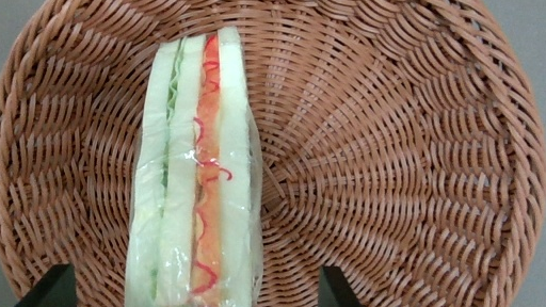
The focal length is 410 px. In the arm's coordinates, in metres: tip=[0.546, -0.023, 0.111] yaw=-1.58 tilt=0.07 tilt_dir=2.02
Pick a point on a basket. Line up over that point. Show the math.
Basket: at (392, 101)
Spot straight below the gripper: (200, 272)
Gap right in the picture ≈ 0.102 m
Gap up in the picture ≈ 0.057 m
Picture right, in the arm's axes = (cos(yaw), sin(yaw)) = (cos(-1.58), sin(-1.58)) = (-0.009, -1.000)
Picture up, in the arm's axes = (-sin(yaw), cos(yaw)) = (1.000, -0.009)
Move = gap right × picture right + gap up × picture up = 0.102 × (-0.009, -1.000) + 0.057 × (1.000, -0.009) = (0.056, -0.103) m
Goal = tip + move = (0.546, -0.023) + (0.056, -0.103) = (0.602, -0.126) m
Distance to move = √(0.056² + (-0.103)²) = 0.117 m
Lined up before moving (within 0.02 m)? 0.117 ≥ 0.02, so no
